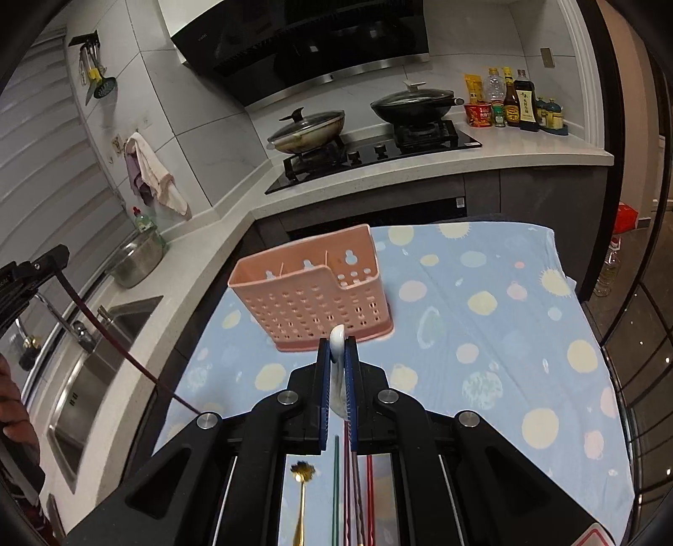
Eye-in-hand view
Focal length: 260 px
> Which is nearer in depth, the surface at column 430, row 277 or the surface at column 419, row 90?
That would be the surface at column 430, row 277.
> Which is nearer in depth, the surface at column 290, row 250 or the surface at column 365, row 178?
That would be the surface at column 290, row 250.
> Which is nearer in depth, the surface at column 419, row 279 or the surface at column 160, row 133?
That would be the surface at column 419, row 279.
